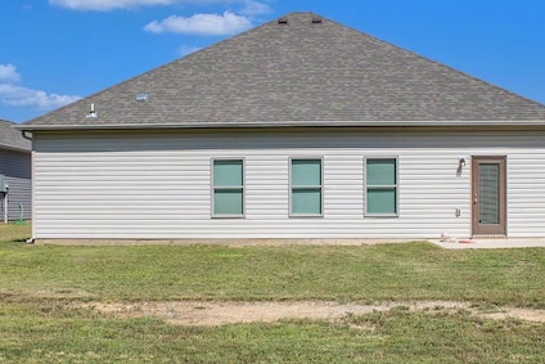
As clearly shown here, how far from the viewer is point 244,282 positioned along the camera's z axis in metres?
10.1

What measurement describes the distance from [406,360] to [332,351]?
677mm

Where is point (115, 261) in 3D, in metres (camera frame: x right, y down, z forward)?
(-3.00, 1.52, 12.64)

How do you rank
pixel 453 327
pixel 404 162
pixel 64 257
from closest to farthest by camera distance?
pixel 453 327, pixel 64 257, pixel 404 162

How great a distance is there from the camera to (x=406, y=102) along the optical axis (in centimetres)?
1655

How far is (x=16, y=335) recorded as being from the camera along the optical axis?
6.40 metres

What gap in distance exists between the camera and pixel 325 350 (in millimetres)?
5677

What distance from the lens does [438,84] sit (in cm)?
1742

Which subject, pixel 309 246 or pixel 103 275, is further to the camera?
pixel 309 246

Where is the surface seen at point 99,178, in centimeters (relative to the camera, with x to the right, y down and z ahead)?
(-427, -10, 1642)

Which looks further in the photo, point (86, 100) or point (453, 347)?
point (86, 100)

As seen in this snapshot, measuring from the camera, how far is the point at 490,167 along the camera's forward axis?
16.1 metres

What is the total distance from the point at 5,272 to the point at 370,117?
8844 mm

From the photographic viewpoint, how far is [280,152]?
1619 cm

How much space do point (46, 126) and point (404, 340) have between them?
1239 cm

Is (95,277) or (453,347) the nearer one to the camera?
(453,347)

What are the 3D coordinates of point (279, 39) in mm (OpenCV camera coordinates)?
(214, -4258, 19658)

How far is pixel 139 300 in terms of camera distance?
852cm

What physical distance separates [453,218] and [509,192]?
1528 millimetres

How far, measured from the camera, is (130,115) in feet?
53.9

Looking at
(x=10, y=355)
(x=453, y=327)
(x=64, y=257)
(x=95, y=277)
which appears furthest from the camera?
(x=64, y=257)

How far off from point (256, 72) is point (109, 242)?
19.8ft

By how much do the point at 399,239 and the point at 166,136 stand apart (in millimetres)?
6247
